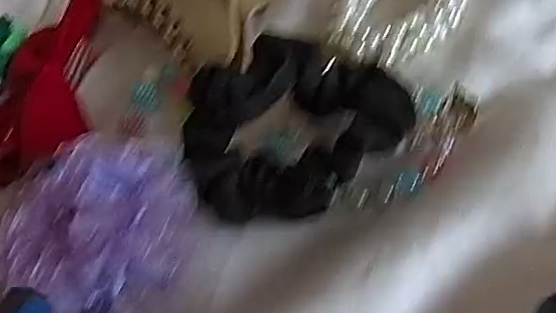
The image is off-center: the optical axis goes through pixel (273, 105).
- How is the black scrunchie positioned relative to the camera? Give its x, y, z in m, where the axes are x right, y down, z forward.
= (-0.015, 0.023, 0.203)
